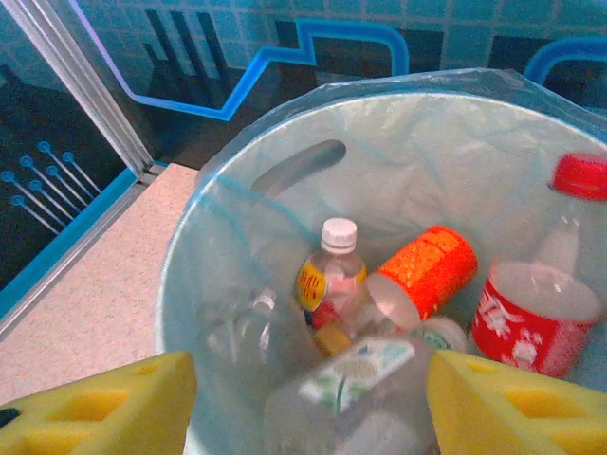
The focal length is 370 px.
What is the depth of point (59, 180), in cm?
66.3
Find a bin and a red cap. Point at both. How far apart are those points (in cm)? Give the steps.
Bin: at (458, 149), depth ≈ 26.7 cm
Red cap: at (580, 174), depth ≈ 19.5 cm
Offset in the image plane ≈ 4.6 cm
Depth offset = 26.7 - 19.5 = 7.2 cm
Distance = sqrt(offset in the image plane^2 + depth offset^2) = sqrt(4.6^2 + 7.2^2) = 8.5 cm
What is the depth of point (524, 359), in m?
0.22
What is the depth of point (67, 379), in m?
0.50
